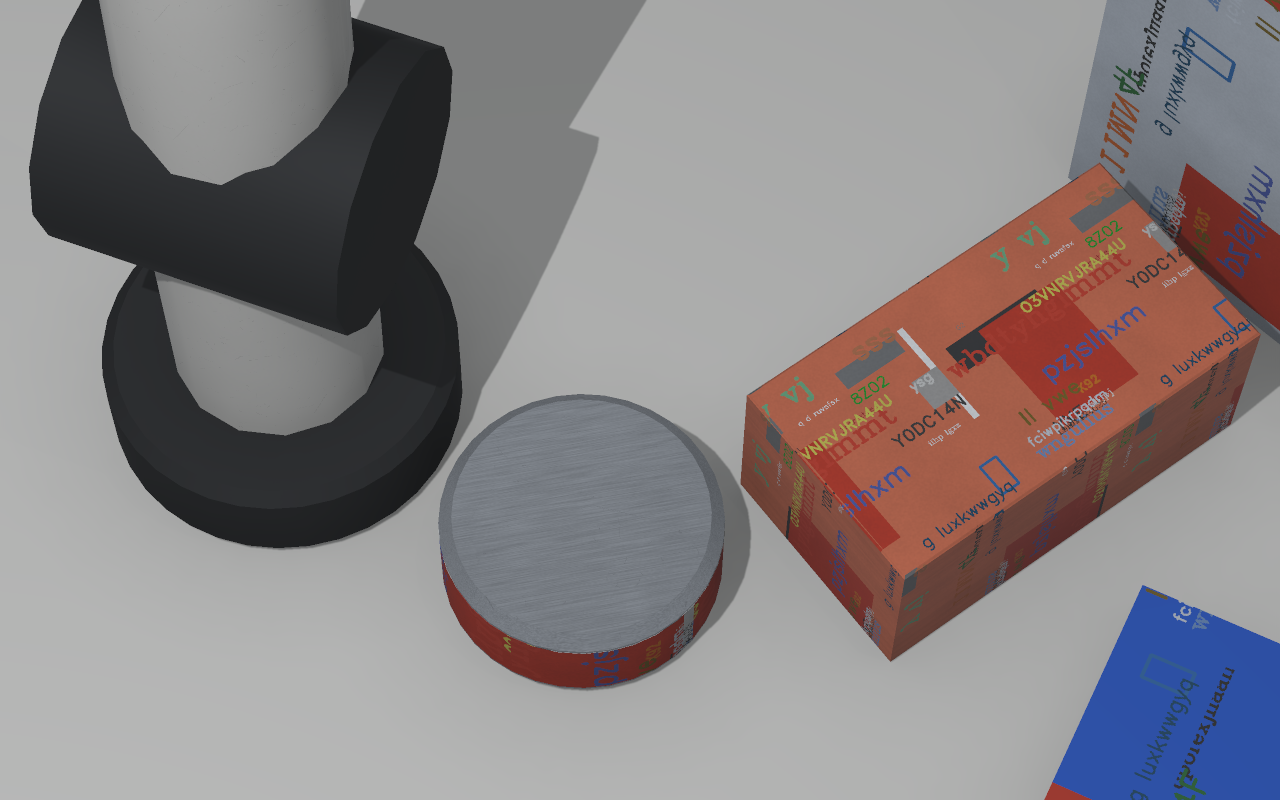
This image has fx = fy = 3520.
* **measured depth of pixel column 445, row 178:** 1135 mm
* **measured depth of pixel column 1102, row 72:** 1076 mm
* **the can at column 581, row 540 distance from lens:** 1036 mm
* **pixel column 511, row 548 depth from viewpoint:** 1035 mm
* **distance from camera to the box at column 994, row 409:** 1030 mm
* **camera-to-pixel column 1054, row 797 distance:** 1019 mm
